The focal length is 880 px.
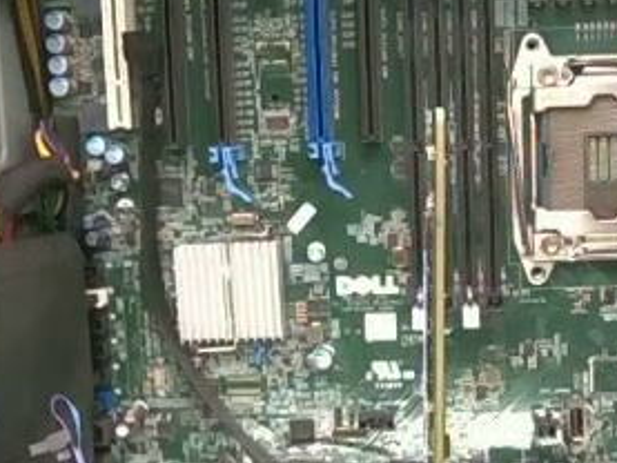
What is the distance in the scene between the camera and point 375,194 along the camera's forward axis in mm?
369

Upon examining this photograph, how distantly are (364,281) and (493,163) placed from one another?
7.4cm

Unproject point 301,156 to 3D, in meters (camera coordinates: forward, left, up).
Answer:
(0.371, 0.002, 0.031)

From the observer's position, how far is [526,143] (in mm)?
355

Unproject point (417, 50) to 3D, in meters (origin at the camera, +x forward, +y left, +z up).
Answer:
(0.358, -0.045, 0.075)

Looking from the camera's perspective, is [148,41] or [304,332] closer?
[148,41]

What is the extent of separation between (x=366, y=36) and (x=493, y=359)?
0.15m

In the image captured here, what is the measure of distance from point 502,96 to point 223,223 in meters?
0.13

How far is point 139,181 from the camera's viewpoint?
1.227 feet

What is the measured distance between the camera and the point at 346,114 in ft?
1.20

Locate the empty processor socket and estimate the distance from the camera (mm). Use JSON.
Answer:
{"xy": [602, 152], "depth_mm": 351}

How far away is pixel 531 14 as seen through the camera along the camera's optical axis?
1.152 feet

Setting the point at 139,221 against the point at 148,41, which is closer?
the point at 148,41

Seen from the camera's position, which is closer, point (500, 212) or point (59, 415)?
point (59, 415)

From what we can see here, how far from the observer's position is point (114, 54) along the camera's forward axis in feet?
1.19

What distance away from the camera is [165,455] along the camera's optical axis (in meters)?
0.40

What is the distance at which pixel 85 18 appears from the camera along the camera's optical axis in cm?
37.6

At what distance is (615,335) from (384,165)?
0.12 m
